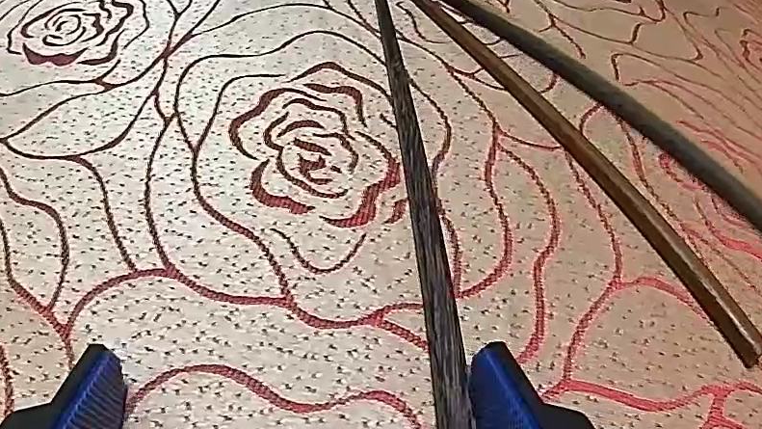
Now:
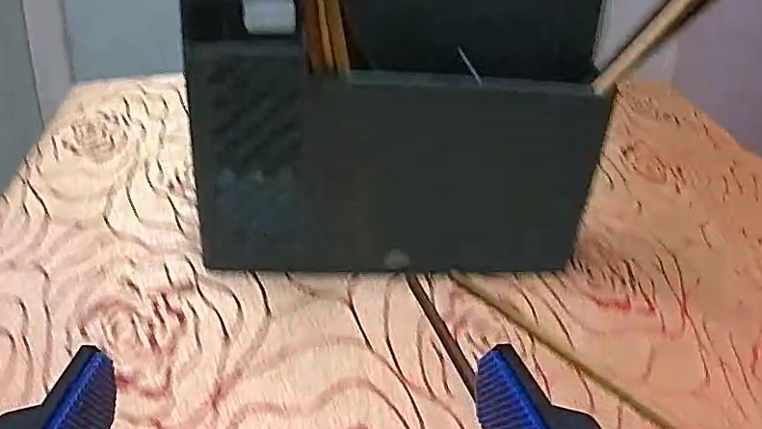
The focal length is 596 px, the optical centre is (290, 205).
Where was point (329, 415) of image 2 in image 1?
[293, 56]
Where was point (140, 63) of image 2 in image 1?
out of view
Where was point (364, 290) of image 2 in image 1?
out of view
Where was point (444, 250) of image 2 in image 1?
out of view
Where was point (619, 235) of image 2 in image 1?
out of view
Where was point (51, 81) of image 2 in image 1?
out of view
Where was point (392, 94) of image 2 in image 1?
out of view
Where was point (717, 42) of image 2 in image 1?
out of view
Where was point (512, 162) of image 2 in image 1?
out of view
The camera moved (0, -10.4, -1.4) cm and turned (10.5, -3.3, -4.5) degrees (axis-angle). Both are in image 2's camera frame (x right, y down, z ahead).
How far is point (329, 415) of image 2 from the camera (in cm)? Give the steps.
Same point in image 1: (293, 56)
Lens distortion: too large to triangulate
Depth by eye ≈ 24.2 cm
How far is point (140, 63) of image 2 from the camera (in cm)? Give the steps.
Same point in image 1: out of view, so can't triangulate
Depth by eye ≈ 115.4 cm
